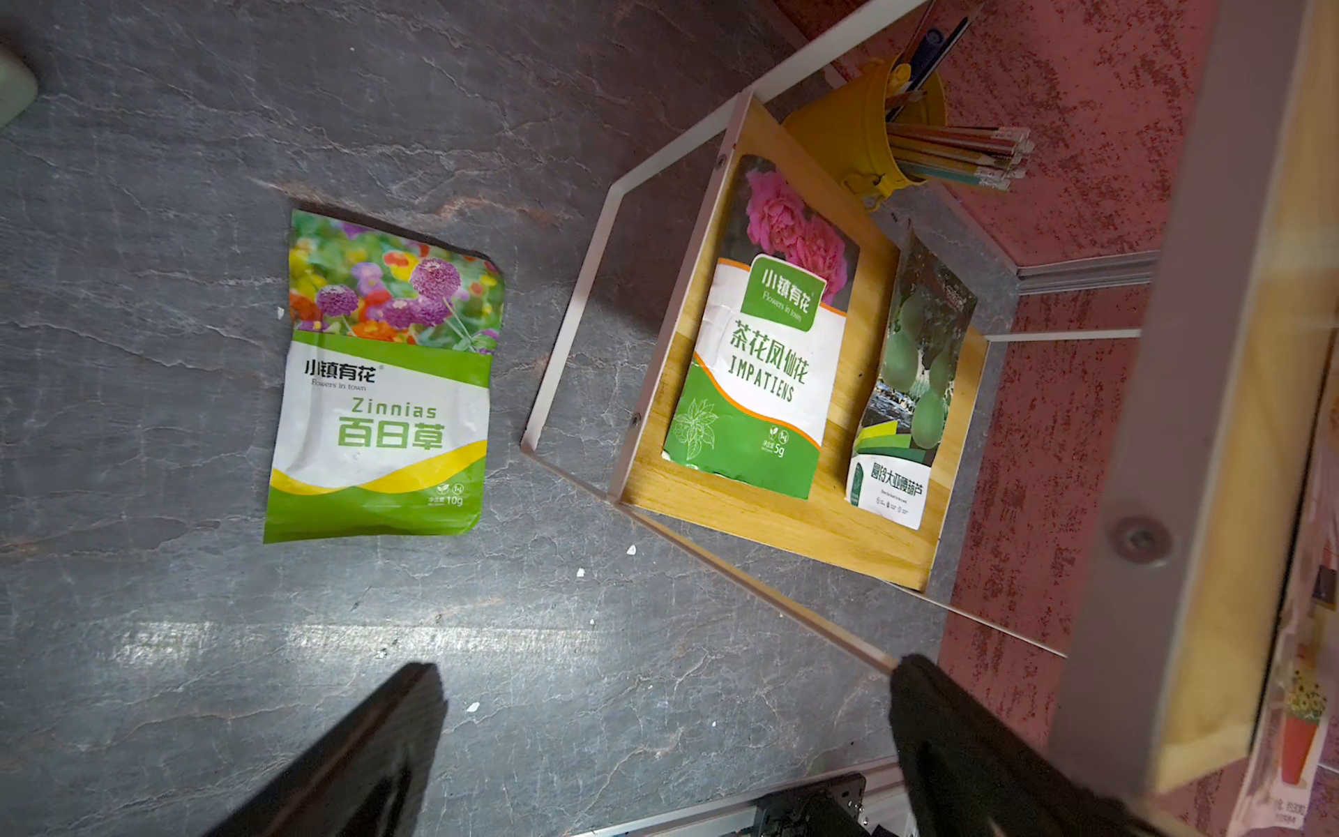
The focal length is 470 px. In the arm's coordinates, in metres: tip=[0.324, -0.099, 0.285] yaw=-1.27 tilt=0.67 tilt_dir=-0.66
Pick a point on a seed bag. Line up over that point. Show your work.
Seed bag: at (392, 303)
Spot straight below the gripper: (450, 461)
Offset right in the image ≈ -0.028 m
Offset up in the image ≈ 0.096 m
Image right, in the arm's axes = (cos(yaw), sin(yaw)) = (cos(-1.27), sin(-1.27)) = (0.296, -0.955)
Image up, in the arm's axes = (-sin(yaw), cos(yaw)) = (0.955, 0.296)
Move = offset right * image right + offset up * image up = -0.028 * (0.296, -0.955) + 0.096 * (0.955, 0.296) = (0.083, 0.055) m
Goal = tip + move = (0.324, -0.099) + (0.083, 0.055) = (0.407, -0.044) m
Length of the move = sqrt(0.083^2 + 0.055^2) = 0.100 m
Lined up already (within 0.02 m)? 0.100 >= 0.02, so no
